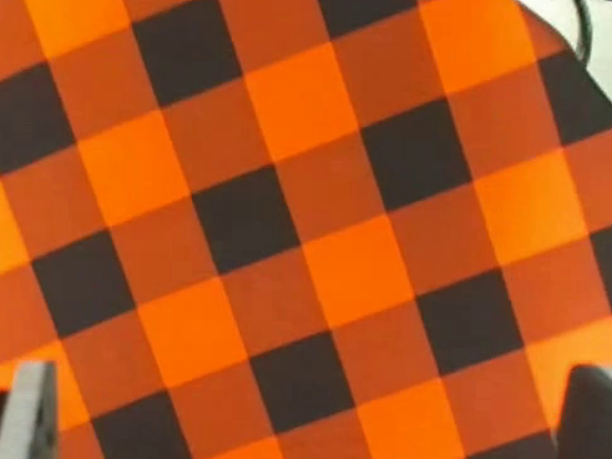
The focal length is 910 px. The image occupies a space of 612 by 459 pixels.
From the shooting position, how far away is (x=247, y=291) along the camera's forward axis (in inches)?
16.72

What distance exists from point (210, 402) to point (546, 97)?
202mm

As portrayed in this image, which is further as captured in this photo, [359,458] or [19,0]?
[359,458]

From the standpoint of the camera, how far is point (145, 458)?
0.425 metres

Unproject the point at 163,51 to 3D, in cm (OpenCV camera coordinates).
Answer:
(-6.4, -8.0, 41.1)

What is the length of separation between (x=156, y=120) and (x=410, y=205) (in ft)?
0.397

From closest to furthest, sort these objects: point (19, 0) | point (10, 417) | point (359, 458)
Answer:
point (10, 417), point (19, 0), point (359, 458)

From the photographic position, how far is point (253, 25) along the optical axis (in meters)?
0.415

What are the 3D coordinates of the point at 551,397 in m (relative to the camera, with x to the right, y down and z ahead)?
(0.111, 0.078, 0.446)

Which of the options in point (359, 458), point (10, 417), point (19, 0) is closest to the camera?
point (10, 417)

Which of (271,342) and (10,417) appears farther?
(271,342)

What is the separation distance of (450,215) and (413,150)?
0.034 metres

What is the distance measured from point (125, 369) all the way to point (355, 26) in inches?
7.34

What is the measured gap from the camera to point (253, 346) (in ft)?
1.400

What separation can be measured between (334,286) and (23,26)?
184 millimetres

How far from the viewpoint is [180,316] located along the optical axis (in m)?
0.422

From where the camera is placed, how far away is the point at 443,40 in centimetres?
42.6

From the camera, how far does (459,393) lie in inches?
17.34

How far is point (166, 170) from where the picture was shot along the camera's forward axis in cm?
41.5

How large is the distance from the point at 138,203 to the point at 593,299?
0.691 ft

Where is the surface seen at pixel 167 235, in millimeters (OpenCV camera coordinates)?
(-64, 2, 418)

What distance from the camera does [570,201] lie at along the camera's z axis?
43.9 cm

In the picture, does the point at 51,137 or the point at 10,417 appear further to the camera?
the point at 51,137
